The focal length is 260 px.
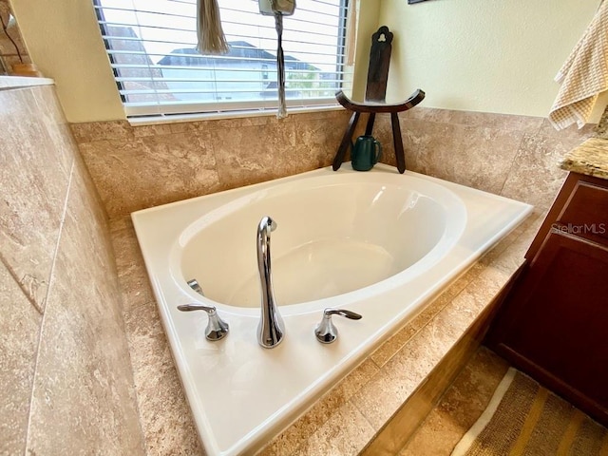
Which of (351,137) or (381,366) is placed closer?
(381,366)

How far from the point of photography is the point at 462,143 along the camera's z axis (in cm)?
131

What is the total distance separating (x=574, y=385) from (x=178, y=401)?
1.23 metres

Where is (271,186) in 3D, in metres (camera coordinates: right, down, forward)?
(-0.17, -0.21, 1.32)

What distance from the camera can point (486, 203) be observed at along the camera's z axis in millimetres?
1167

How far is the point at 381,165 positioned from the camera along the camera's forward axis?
1646 mm

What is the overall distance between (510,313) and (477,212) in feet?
1.35

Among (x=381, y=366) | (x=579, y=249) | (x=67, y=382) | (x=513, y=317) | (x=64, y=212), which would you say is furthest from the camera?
(x=513, y=317)

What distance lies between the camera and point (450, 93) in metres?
1.30

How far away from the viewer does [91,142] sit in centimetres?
93

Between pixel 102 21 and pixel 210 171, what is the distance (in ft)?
1.99

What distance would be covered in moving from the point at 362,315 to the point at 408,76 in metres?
1.40

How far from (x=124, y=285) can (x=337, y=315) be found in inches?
23.4

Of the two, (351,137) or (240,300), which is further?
(351,137)

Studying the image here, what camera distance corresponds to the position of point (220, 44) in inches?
36.9

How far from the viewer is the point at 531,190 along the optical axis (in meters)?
1.17

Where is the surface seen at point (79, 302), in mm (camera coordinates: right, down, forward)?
(-272, 90, 312)

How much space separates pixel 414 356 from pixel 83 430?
22.2 inches

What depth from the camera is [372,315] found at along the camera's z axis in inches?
24.2

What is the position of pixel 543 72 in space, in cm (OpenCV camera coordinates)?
(95, -61, 102)

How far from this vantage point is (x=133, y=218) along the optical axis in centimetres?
101

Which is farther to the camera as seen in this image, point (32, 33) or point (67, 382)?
point (32, 33)

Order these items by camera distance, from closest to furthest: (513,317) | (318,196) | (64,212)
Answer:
(64,212) → (513,317) → (318,196)
